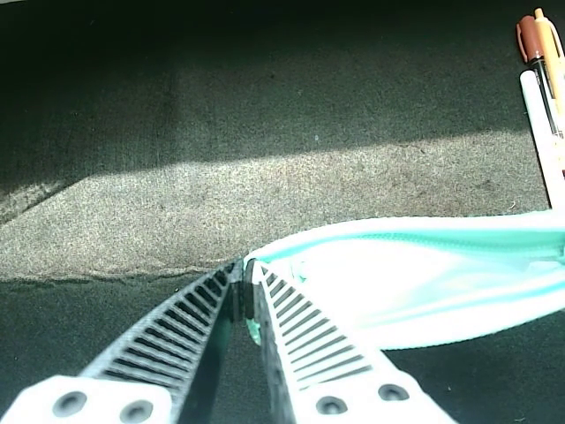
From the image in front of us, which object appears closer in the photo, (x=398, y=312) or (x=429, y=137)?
(x=398, y=312)

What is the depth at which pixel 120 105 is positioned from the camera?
0.990 ft

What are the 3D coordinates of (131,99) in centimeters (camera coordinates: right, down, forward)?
(-10.6, -8.0, 30.1)

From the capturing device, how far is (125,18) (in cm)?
30.3

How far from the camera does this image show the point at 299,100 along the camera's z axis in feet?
0.948

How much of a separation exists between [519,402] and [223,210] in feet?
0.778

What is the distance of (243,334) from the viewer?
11.21 inches

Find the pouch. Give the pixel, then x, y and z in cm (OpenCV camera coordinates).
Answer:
(396, 283), at (5.6, 3.4, 18.1)

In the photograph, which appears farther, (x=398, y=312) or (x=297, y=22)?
(x=297, y=22)

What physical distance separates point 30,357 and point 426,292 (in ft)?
0.928

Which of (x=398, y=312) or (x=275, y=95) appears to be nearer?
(x=398, y=312)

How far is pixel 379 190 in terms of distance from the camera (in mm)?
283

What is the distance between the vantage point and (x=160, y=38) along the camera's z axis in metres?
0.301

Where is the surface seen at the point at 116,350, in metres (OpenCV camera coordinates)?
(-0.035, 0.032, 0.090)

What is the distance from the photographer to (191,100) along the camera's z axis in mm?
296

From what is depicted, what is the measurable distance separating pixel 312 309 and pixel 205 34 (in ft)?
0.825

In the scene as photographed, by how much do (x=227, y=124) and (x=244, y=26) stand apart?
73 millimetres

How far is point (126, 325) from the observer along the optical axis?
292mm
